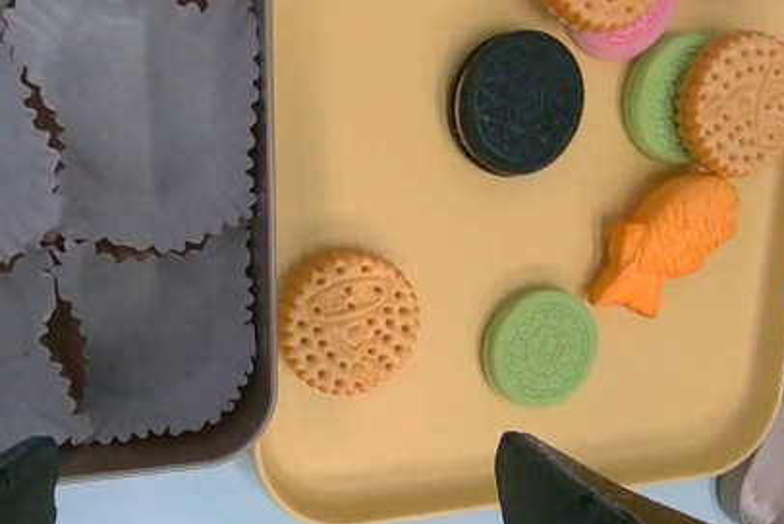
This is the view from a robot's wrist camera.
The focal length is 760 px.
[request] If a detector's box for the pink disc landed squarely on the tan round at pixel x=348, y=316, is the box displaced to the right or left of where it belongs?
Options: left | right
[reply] left
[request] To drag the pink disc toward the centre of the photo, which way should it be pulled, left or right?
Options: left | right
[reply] left
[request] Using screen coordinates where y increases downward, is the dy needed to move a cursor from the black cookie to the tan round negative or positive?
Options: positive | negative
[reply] positive
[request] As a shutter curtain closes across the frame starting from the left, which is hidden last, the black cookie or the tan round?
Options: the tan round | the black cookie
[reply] the black cookie
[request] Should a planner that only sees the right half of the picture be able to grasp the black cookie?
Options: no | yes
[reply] yes
